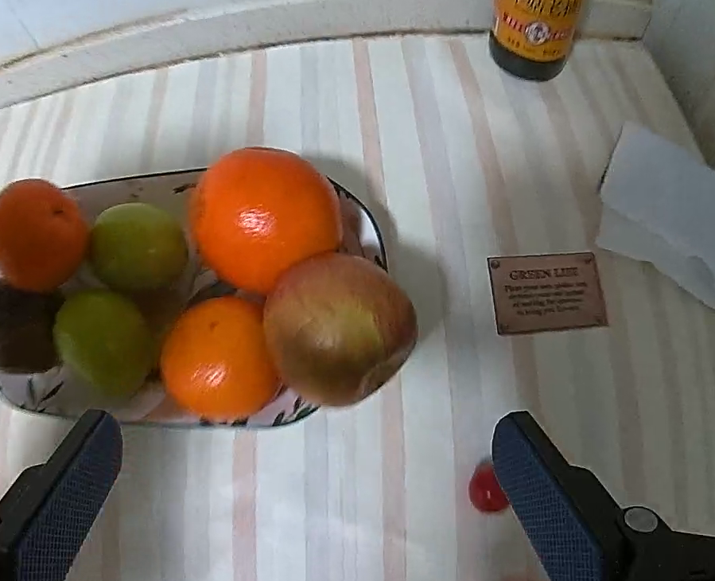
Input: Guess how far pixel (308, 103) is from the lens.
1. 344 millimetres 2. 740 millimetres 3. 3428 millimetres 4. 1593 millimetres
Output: 1.
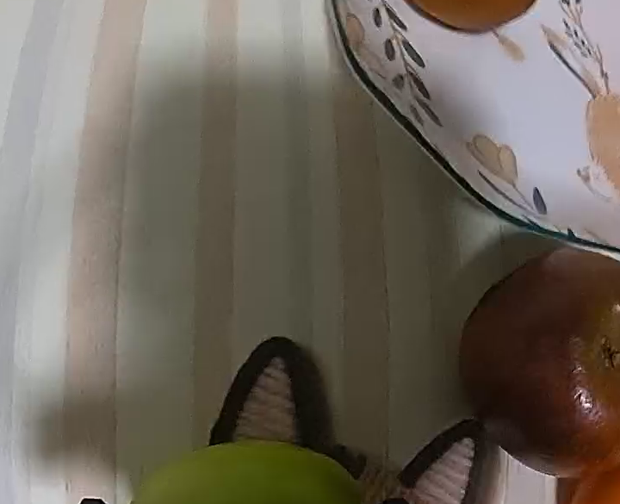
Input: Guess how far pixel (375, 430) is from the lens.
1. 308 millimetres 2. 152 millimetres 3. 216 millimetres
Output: 2.
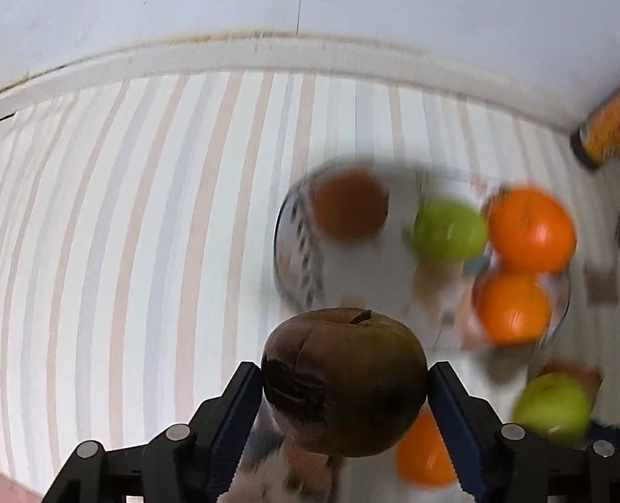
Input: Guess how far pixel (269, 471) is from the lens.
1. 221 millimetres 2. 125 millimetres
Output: 1.
